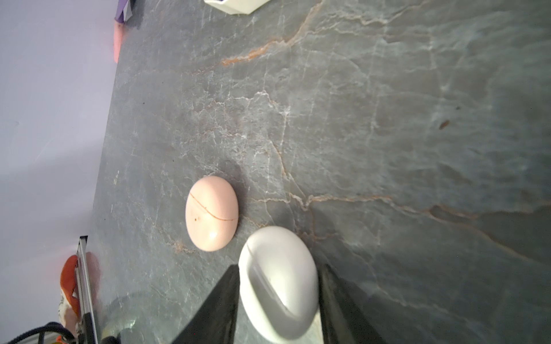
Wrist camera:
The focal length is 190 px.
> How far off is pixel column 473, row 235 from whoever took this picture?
I'd estimate 6.6 centimeters.
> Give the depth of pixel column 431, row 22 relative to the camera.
Close to 7.7 centimeters.
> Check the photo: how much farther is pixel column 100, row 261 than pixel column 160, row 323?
It's 18.6 centimeters farther away.
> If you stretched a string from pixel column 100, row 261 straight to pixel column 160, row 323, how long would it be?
Just about 30.2 centimeters.
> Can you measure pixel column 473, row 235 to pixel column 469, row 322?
Best guess: 2.7 centimeters.
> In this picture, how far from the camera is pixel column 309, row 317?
Somewhere near 8.4 centimeters.
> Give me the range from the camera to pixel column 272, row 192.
Somewhere near 12.1 centimeters.
